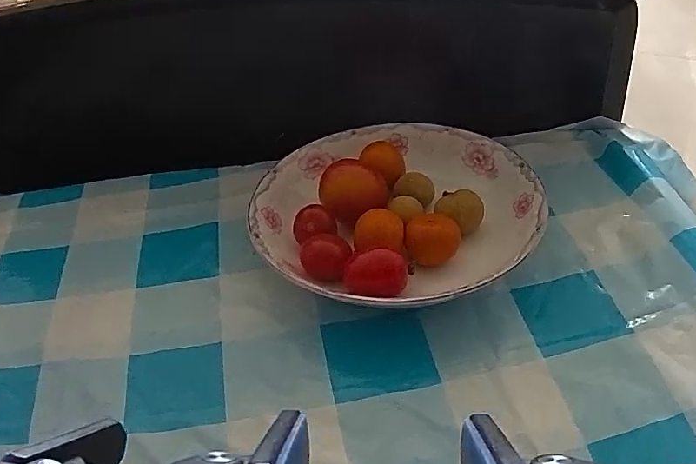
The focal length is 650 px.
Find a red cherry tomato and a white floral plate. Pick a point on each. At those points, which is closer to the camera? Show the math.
Red cherry tomato: at (325, 256), depth ≈ 34.4 cm
White floral plate: at (455, 158), depth ≈ 42.1 cm
Depths: 34.4 < 42.1
Closer to the camera: red cherry tomato
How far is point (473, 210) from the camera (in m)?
0.368
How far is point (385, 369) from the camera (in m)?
0.320
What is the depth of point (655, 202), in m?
0.382
